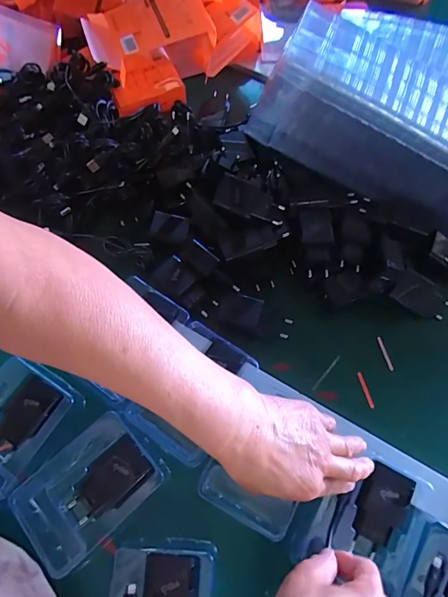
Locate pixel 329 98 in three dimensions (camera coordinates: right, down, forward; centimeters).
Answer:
(10.7, -20.3, 39.0)

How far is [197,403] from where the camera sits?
0.255 metres

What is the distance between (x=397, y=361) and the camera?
17.09 inches

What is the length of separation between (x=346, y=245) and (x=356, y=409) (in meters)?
0.182

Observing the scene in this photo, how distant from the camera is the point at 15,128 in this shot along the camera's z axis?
0.506 metres

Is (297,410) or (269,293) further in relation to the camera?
(269,293)

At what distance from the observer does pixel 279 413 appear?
0.296m

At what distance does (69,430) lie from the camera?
1.253 feet

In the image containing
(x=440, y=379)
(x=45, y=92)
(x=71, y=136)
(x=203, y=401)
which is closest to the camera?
(x=203, y=401)

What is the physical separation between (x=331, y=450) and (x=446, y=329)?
239mm

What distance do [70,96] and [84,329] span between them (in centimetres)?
42.2

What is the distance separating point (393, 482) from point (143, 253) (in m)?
0.362

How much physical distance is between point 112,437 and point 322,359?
237mm

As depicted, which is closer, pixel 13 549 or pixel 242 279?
pixel 13 549

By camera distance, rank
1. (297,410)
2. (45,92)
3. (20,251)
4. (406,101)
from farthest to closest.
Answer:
(45,92) → (406,101) → (297,410) → (20,251)

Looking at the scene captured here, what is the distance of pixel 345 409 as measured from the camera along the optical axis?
1.359ft

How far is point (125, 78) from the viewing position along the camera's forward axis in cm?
52.3

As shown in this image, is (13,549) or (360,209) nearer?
(13,549)

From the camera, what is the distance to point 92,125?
0.514 m

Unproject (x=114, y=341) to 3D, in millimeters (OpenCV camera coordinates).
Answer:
(-67, 26, 235)

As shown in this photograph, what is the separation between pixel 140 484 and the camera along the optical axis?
35.9cm

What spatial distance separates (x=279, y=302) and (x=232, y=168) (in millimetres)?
163

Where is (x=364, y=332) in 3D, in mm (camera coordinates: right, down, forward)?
(163, 39, 444)
